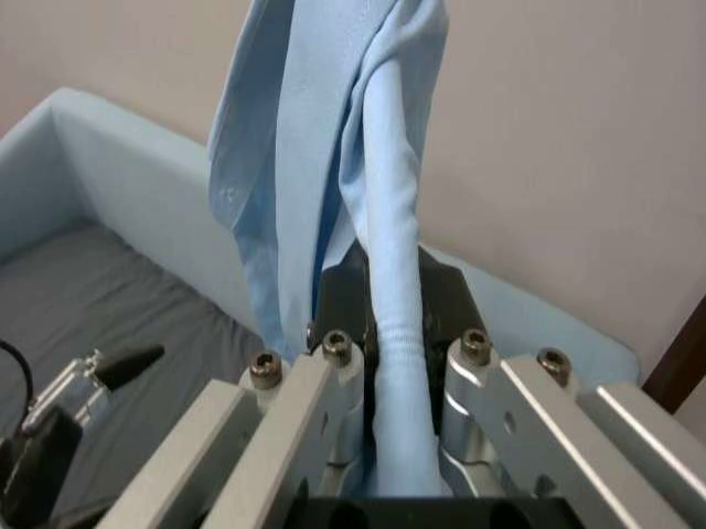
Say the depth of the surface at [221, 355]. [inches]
That's 35.3 in.
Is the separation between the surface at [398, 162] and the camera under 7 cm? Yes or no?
No
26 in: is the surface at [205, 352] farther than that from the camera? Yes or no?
Yes
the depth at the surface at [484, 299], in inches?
I'd estimate 28.5 in.
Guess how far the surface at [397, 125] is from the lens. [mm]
About 126 mm.
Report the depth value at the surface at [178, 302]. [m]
The surface at [178, 302] sits about 0.990 m away.
